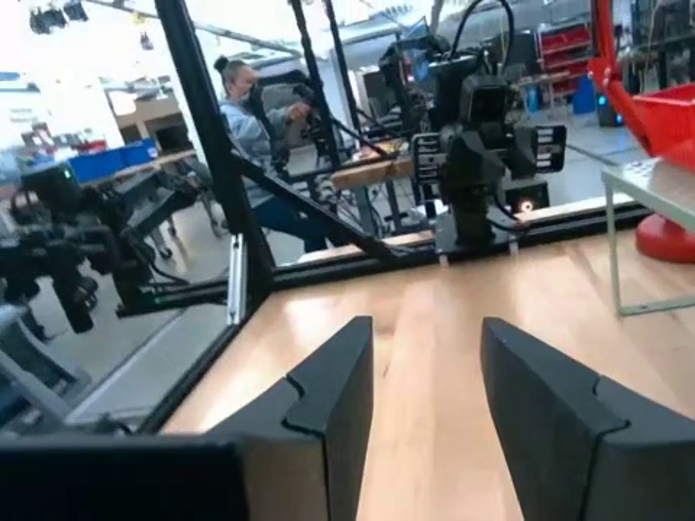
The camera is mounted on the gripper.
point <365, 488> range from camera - 0.34 metres.
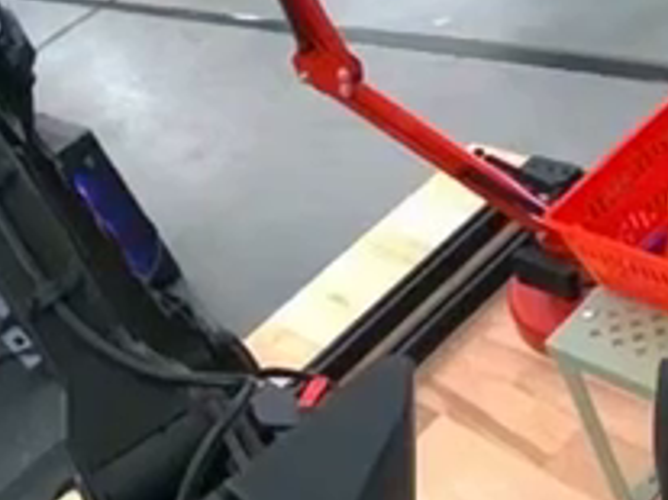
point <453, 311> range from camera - 0.87 metres.
